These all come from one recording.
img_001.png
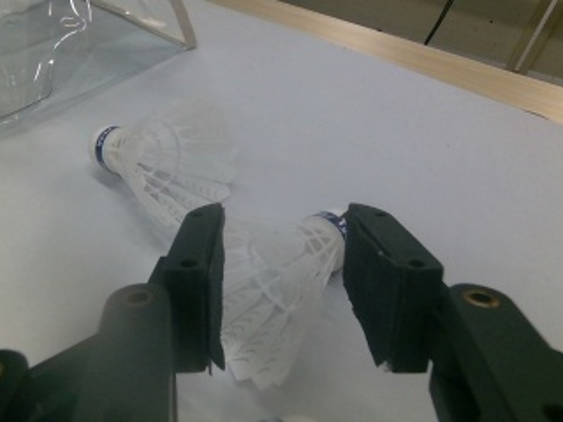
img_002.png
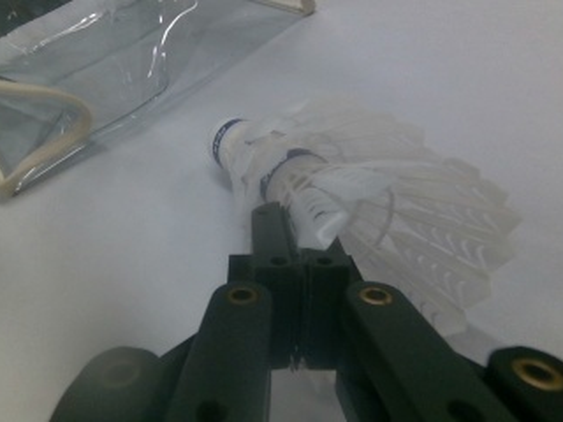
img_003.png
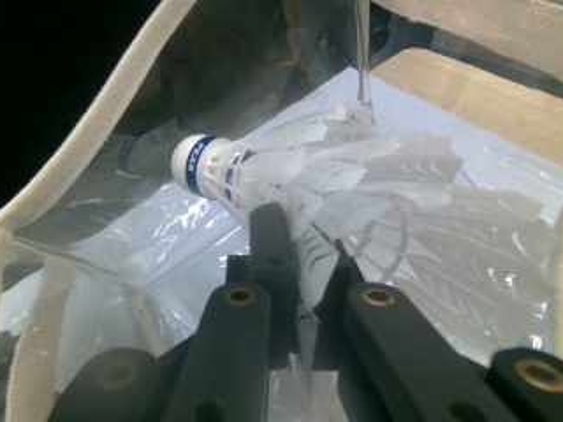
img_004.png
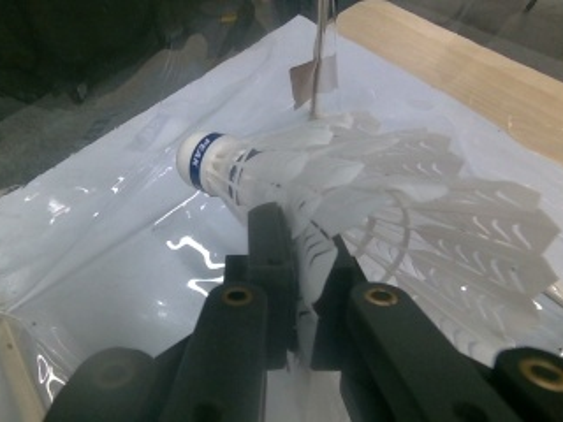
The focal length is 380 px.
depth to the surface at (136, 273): 0.217 m
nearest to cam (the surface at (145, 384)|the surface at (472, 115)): The surface at (145, 384)
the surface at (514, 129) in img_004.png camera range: 0.292 m
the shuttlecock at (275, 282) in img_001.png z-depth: 0.169 m
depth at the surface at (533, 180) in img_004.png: 0.251 m
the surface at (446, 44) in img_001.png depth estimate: 1.319 m
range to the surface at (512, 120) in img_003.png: 0.371 m
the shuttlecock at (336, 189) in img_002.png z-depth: 0.105 m
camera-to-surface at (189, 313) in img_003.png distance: 0.277 m
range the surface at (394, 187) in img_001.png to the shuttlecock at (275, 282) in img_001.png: 0.094 m
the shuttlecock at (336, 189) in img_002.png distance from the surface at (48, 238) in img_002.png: 0.149 m
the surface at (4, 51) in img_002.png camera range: 0.343 m
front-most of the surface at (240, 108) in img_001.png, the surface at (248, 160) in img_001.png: The surface at (248, 160) in img_001.png
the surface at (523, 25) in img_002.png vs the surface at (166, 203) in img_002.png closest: The surface at (166, 203) in img_002.png
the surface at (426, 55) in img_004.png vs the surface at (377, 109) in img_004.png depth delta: 0.058 m
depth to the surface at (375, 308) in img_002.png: 0.070 m
